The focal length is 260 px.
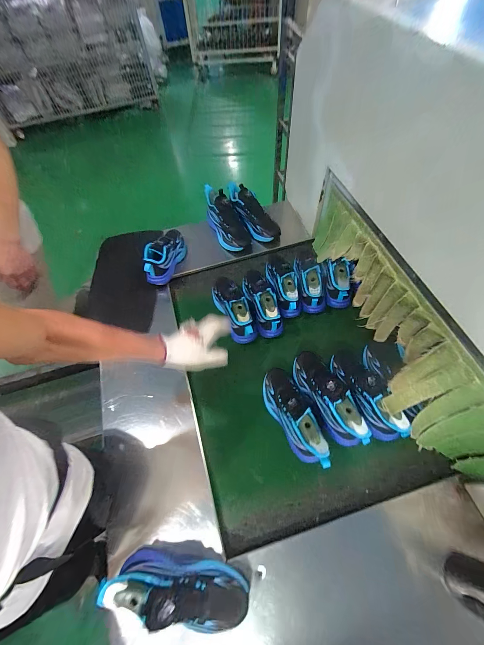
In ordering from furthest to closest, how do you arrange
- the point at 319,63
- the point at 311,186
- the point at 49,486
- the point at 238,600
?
the point at 311,186, the point at 319,63, the point at 238,600, the point at 49,486

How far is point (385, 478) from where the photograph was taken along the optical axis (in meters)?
0.62

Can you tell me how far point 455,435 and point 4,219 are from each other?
125.5 cm

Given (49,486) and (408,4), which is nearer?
(49,486)

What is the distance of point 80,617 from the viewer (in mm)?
989

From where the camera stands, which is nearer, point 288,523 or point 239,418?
point 288,523

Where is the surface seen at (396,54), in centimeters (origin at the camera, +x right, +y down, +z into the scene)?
(39.2, -67.8, 66.2)

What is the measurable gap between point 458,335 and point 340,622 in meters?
0.60

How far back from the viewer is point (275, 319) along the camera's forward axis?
0.72 metres

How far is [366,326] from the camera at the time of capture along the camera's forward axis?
724 mm

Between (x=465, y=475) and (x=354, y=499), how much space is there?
0.25m

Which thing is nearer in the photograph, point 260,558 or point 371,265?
point 260,558

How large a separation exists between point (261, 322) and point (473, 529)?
644mm

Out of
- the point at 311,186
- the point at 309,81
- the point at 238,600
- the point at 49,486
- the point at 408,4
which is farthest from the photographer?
the point at 311,186

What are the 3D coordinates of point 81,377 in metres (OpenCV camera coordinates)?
(-0.778, 0.269, 1.270)

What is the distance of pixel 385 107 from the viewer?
0.89 metres

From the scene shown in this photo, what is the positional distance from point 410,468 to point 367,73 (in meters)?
1.07

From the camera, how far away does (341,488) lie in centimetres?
60.2

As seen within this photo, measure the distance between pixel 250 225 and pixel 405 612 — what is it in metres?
1.04

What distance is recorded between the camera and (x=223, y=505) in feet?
1.98

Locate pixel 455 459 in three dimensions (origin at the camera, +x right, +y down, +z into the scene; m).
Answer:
(0.468, 0.300, 0.574)

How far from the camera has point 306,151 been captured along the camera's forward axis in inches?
48.02

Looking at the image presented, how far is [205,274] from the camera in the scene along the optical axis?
94.0 cm
